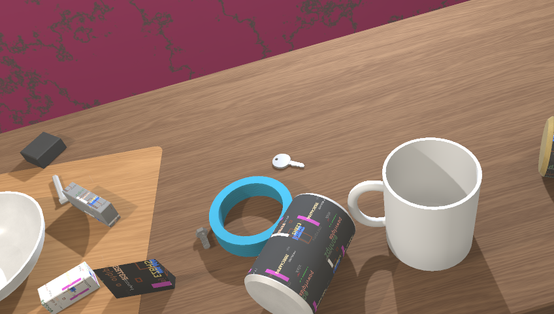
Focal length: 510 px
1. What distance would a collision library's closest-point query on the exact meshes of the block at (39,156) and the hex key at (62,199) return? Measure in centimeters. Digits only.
3.3
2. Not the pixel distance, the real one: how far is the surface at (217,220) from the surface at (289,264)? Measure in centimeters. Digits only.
14.2
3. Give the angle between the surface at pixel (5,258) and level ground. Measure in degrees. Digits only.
0
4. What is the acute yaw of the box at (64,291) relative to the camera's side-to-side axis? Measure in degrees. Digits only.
32
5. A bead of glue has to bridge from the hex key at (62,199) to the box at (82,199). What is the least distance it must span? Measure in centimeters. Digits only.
0.5
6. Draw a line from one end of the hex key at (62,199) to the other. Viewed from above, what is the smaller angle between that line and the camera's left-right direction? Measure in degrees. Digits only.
59
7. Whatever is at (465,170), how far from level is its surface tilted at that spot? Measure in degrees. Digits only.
90
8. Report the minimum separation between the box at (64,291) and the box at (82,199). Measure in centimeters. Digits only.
6.3
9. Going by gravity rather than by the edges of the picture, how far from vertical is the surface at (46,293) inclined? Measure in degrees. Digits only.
90
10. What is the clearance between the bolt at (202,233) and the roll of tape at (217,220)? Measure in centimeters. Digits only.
0.7
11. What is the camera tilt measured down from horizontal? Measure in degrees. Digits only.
45
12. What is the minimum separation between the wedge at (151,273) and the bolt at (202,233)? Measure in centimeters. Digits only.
4.4
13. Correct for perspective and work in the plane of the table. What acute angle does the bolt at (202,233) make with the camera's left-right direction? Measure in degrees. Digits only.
67
